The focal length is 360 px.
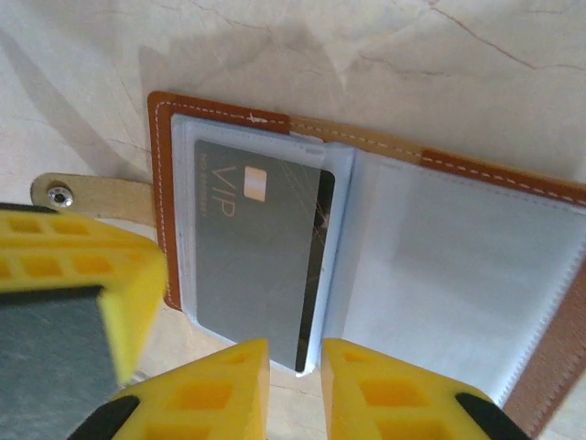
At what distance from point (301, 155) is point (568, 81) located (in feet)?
0.234

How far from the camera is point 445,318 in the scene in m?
0.112

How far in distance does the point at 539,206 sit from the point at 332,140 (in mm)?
59

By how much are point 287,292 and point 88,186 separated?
0.340ft

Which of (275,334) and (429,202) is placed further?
(275,334)

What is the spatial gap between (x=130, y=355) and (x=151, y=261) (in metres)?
0.028

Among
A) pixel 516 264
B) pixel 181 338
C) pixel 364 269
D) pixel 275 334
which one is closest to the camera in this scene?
pixel 516 264

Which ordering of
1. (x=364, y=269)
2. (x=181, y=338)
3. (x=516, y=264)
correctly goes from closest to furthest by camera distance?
(x=516, y=264)
(x=364, y=269)
(x=181, y=338)

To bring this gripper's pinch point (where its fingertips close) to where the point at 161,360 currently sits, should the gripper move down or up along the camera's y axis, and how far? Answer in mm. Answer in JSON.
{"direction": "down", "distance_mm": 48}

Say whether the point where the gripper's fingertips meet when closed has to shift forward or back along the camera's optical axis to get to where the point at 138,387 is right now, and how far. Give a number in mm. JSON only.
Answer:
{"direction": "back", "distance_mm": 27}

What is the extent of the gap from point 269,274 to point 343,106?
0.216ft

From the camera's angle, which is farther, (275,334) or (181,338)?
(181,338)

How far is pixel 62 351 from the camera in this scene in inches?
3.39

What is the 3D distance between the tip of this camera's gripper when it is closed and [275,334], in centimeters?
5.6

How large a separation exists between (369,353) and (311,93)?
8.0 cm

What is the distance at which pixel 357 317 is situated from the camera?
0.126 metres

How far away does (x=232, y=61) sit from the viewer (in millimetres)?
122

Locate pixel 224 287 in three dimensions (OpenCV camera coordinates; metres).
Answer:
(-0.027, 0.027, 0.150)

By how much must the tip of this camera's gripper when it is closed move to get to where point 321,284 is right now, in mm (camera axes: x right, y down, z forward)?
(10, -13, 35)

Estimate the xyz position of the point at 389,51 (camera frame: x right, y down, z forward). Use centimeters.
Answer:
(2.9, -4.8, 10.2)

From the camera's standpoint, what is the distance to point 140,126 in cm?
14.9

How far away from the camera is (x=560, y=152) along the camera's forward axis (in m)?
0.095

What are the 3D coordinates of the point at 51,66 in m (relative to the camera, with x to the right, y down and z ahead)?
(-0.103, -0.067, 0.155)

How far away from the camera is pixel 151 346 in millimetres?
211

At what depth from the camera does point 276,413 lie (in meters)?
0.189

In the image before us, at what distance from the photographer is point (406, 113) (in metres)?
0.106

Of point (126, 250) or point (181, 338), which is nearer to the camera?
point (126, 250)
